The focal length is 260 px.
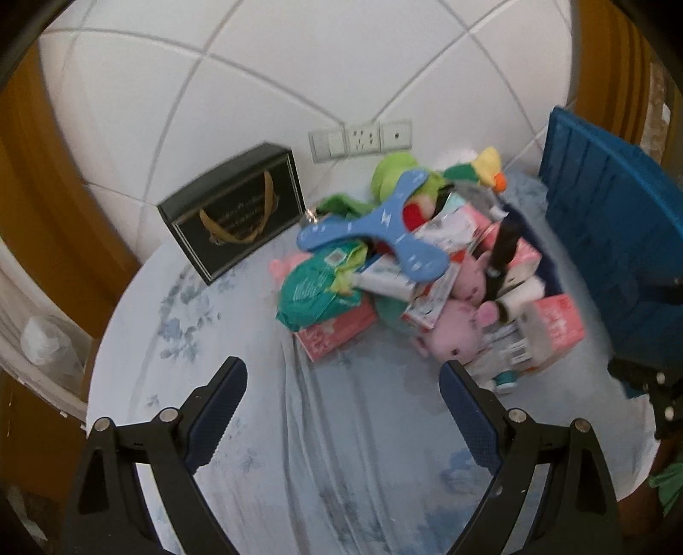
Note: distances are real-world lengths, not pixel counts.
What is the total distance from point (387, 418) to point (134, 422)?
0.451m

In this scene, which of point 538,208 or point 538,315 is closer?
point 538,315

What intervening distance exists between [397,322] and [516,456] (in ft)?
1.000

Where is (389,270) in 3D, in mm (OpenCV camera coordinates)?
(58, -22, 311)

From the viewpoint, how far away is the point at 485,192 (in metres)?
0.429

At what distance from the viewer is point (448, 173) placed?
0.531 metres

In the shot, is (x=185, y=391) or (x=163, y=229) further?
(x=163, y=229)

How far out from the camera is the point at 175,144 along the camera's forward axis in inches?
18.05

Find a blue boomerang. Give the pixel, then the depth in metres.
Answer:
[384,235], 0.363 metres

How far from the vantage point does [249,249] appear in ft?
1.721

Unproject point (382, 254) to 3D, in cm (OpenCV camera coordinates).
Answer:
(5.8, -4.8, 36.4)

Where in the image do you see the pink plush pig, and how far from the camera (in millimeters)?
[457,333], 282 millimeters

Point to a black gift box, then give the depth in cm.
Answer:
[239,214], 46.2 cm

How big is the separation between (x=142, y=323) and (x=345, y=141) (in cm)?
63.2

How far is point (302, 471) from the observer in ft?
0.923

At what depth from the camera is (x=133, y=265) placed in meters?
0.622

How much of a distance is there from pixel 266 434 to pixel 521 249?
1.661ft

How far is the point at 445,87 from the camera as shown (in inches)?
18.27

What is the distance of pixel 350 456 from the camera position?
0.291m

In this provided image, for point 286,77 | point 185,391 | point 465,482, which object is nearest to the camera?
point 465,482

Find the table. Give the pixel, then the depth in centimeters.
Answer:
[179,342], 42.7 centimeters
